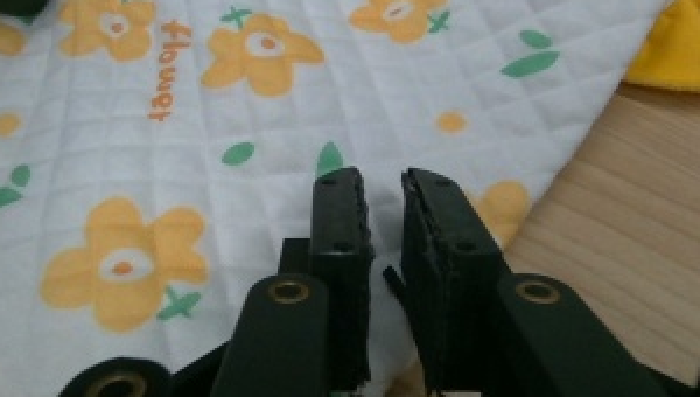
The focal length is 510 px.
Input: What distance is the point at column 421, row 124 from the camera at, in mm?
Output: approximately 108 mm
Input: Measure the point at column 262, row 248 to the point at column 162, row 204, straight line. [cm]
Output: approximately 3.0 cm
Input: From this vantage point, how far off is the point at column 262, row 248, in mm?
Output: approximately 88 mm
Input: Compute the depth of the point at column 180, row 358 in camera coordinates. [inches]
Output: approximately 3.0 in
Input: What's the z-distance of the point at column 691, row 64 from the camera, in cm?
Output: approximately 13.4 cm
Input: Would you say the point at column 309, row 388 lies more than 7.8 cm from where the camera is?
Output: no
